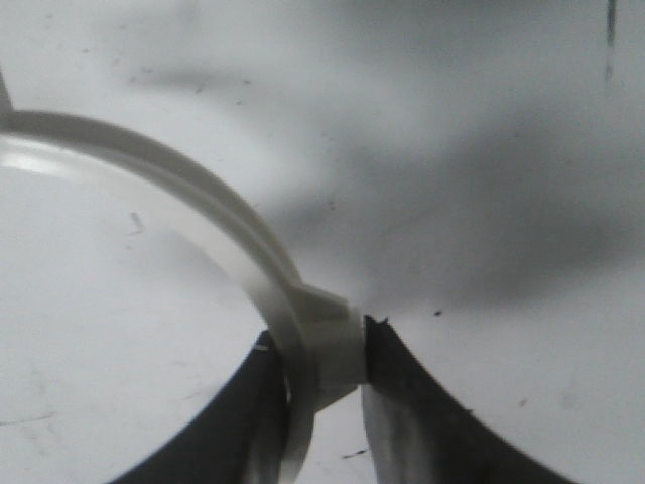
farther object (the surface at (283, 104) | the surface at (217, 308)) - the surface at (217, 308)
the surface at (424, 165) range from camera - 0.160 m
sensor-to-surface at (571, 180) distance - 0.163 m
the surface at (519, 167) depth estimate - 0.161 m
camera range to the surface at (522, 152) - 0.159 m
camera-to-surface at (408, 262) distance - 0.172 m
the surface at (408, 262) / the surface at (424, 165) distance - 0.034 m
